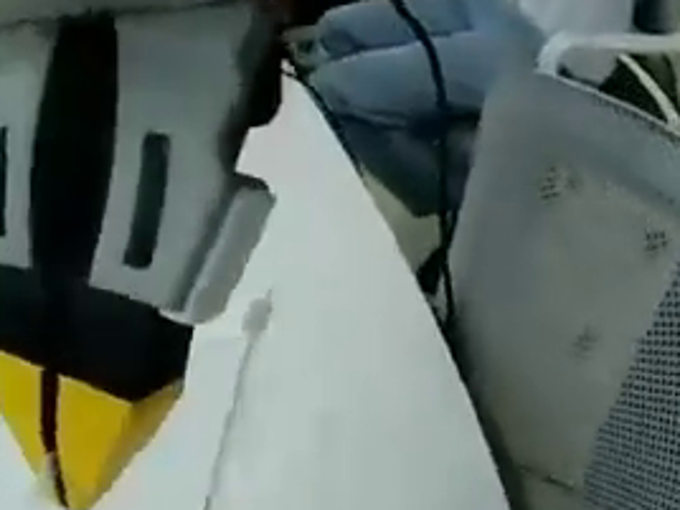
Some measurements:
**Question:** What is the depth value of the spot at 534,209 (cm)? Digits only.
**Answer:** 27.9

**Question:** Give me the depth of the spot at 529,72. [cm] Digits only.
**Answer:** 26.6

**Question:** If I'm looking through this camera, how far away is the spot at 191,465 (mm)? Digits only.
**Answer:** 330

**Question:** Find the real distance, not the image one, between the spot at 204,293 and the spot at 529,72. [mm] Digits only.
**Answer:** 233

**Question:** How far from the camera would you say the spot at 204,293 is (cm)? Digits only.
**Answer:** 10.7

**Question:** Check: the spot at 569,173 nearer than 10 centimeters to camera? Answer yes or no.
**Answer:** no

